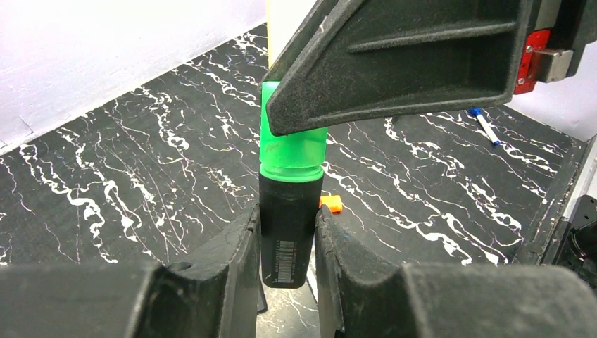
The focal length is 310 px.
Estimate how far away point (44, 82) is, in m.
0.49
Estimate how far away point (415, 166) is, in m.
0.53
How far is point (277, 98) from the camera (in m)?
0.10
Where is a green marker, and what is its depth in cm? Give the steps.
Position in the image: (291, 153)
Edge pixels: (259, 184), (321, 186)
Size in pixels = √((321 - 259)² + (186 - 184)²) = 62 px
True size ≈ 2.5 cm
Distance from the camera = focal length · true size / size in pixels = 310 · 2.5 / 62 = 12.5 cm
